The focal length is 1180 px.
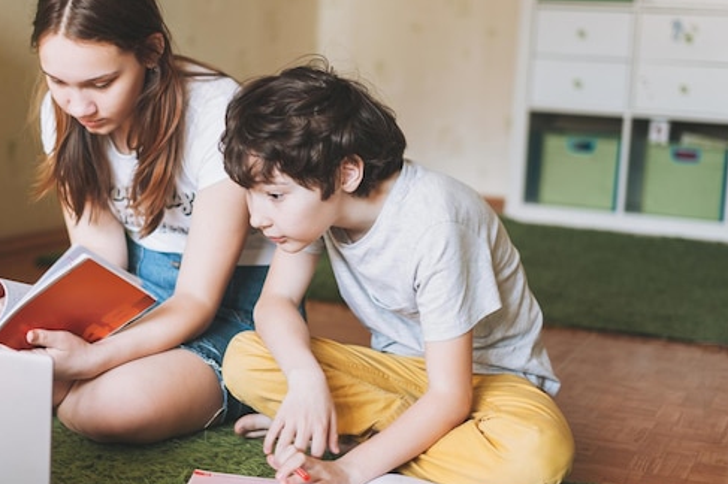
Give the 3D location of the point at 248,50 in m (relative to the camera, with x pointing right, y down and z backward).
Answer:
(-0.41, -0.69, -4.22)

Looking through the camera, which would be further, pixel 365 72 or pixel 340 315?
pixel 365 72

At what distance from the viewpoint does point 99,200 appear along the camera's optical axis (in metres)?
1.72

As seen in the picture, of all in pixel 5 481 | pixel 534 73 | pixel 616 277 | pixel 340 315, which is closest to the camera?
pixel 5 481

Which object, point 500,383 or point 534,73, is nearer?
point 500,383

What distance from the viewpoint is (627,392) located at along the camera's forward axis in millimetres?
2153

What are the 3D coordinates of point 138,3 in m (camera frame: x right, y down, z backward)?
(-0.29, -0.31, -1.53)

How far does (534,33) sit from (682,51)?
0.49 meters

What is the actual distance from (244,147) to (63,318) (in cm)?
34

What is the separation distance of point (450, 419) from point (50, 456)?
0.52 m

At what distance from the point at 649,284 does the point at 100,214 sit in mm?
1746

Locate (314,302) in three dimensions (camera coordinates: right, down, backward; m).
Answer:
(-0.11, 0.14, -2.74)

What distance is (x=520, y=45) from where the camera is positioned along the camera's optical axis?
4089mm

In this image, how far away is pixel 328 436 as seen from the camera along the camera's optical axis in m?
1.42

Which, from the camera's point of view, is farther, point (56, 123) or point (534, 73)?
point (534, 73)

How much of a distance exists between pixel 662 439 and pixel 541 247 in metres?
1.73

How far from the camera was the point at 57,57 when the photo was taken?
1467 millimetres

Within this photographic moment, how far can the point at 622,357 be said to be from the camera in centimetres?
240

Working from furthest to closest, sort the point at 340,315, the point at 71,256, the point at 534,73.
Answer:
1. the point at 534,73
2. the point at 340,315
3. the point at 71,256

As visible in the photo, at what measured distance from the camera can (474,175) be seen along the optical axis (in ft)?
15.1

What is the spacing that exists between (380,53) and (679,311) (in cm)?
223

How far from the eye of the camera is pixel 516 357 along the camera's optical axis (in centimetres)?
164

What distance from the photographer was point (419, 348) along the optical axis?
1.66 meters
